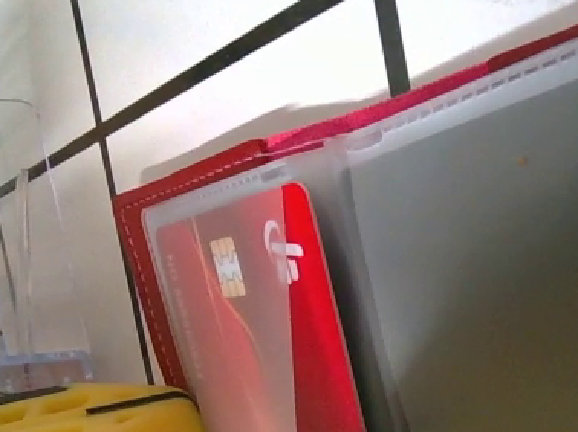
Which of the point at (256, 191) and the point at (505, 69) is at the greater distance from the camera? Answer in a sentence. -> The point at (256, 191) sits farther back.
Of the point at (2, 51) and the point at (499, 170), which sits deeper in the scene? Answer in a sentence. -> The point at (2, 51), it's more distant.
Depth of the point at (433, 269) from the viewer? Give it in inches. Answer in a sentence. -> It's about 3.0 inches away.
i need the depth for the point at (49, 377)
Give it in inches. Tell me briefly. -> Around 7.4 inches.
